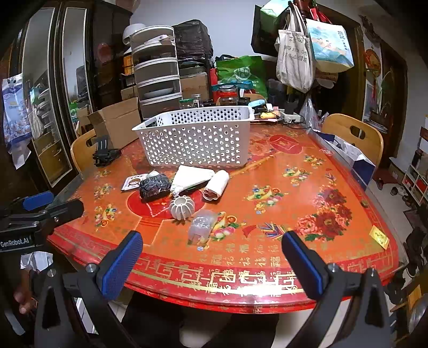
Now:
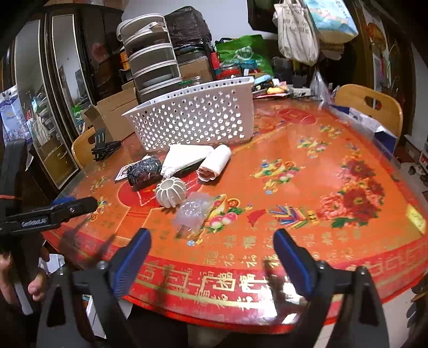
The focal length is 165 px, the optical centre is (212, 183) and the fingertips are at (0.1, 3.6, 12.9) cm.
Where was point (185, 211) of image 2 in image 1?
[197, 224]
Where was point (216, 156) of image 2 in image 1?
[218, 180]
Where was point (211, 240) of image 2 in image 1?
[216, 246]
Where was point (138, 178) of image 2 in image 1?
[149, 192]
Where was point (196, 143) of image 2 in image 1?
[199, 165]
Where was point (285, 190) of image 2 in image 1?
[271, 212]
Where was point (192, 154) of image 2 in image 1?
[197, 175]
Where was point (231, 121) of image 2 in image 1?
[231, 149]
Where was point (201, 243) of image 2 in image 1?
[208, 249]
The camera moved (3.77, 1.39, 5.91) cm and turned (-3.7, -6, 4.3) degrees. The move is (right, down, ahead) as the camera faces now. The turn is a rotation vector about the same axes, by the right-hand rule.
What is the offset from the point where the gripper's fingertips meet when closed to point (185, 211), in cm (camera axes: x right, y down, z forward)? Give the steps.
In image 1: (197, 224)
Lens distortion: small
With the camera's turn undone = (197, 224) rotated by (3.7, 6, -4.3) degrees = (217, 213)
Parallax in x = 217 − 185 = 32 px
Pixels from centre = 217 − 212 = 5 px
Depth = (focal length × move right − pixels from centre × move ahead) ÷ parallax = (165 × 3.77 − 5 × 5.91) ÷ 32 = (622.05 − 29.55) ÷ 32 = 592.5 ÷ 32 = 18.5 cm
Right of the camera = (x − centre x) × depth ÷ focal length = (185 − 212) × 18.5 ÷ 165 = -3.0 cm
Down from the camera = (y − centre y) × depth ÷ focal length = (211 − 183) × 18.5 ÷ 165 = 3.1 cm
Offset = (right, down, depth) − fingertips = (-3.0, 3.1, 18.5) − (0.1, 3.6, 12.9) = (-3.1, -0.5, 5.6) cm
Would the fingertips close on that exact spot? no
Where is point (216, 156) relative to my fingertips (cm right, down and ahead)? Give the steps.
In image 1: (218, 180)
Lens distortion: small
With the camera's turn undone = (218, 180) rotated by (3.7, 6, -4.3) degrees = (235, 168)
Parallax in x = 235 − 216 = 19 px
Pixels from centre = 235 − 212 = 23 px
Depth = (focal length × move right − pixels from centre × move ahead) ÷ parallax = (165 × 3.77 − 23 × 5.91) ÷ 19 = (622.05 − 135.93) ÷ 19 = 486.12 ÷ 19 = 25.6 cm
Right of the camera ≈ 0.8 cm
Down from the camera ≈ -4.3 cm
Offset = (right, down, depth) − fingertips = (0.8, -4.3, 25.6) − (0.1, 3.6, 12.9) = (0.7, -7.9, 12.7) cm
Would the fingertips close on that exact spot? no
